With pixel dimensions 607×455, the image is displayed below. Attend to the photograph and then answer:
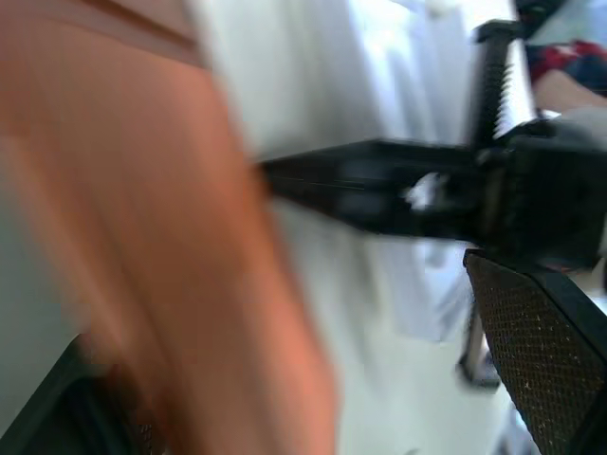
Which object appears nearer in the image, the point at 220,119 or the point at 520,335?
the point at 520,335

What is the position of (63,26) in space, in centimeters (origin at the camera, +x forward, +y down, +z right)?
(7.6, -4.2, -5.0)

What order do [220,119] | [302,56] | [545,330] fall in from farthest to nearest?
[302,56] > [220,119] > [545,330]

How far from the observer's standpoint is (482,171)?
13.2cm

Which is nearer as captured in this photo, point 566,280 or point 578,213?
point 566,280

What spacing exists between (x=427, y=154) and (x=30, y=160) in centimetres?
11.3

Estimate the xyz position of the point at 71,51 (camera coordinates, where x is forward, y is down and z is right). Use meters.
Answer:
(0.077, -0.037, -0.048)

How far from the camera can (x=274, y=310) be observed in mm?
131

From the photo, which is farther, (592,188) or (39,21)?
(592,188)

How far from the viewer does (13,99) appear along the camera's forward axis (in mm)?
70

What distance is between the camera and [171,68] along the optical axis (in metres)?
0.094

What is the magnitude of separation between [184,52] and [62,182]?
0.159ft

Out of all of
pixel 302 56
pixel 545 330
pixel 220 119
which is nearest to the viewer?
pixel 545 330

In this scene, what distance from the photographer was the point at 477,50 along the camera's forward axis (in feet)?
0.439

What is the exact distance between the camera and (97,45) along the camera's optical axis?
0.081 meters

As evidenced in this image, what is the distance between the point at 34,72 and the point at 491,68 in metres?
0.137

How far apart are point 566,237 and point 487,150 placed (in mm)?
40

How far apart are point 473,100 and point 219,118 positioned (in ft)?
0.313

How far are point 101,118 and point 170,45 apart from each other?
0.031 metres

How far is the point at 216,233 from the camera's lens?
0.376ft

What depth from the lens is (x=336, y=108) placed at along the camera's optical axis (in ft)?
0.566

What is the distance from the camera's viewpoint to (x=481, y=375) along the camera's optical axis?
0.120m

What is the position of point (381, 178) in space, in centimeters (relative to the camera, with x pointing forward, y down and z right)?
(12.6, -1.7, 2.6)
